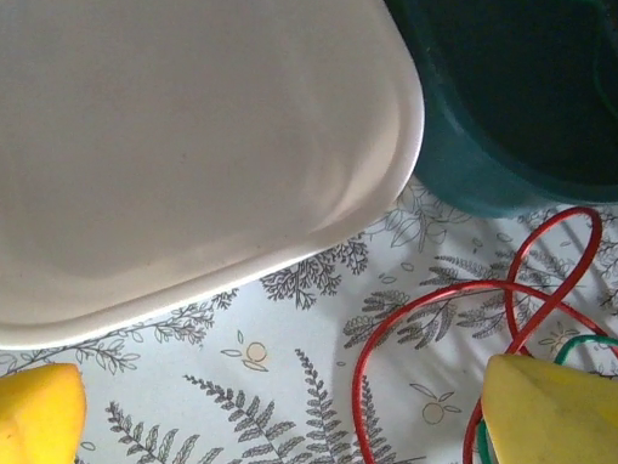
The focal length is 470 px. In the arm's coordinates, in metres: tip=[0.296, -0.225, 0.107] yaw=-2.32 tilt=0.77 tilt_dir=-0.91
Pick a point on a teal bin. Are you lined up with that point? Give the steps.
Teal bin: pixel (534, 57)
Going straight down, the gripper lands at: (246, 374)
Offset right in the picture ≈ 0.142 m
Offset up in the picture ≈ 0.146 m
Picture right, in the arm's axes = (cos(yaw), sin(yaw)) = (cos(-2.32), sin(-2.32)) = (-0.681, -0.732)
Picture up, in the arm's axes = (-sin(yaw), cos(yaw)) = (0.732, -0.681)
Move = offset right * picture right + offset up * picture up = 0.142 * (-0.681, -0.732) + 0.146 * (0.732, -0.681) = (0.010, -0.203) m
Target = tip + move = (0.296, -0.225) + (0.010, -0.203) = (0.306, -0.428) m
Distance to move = sqrt(0.010^2 + (-0.203)^2) = 0.203 m
Lined up (within 0.02 m)? 0.203 >= 0.02, so no
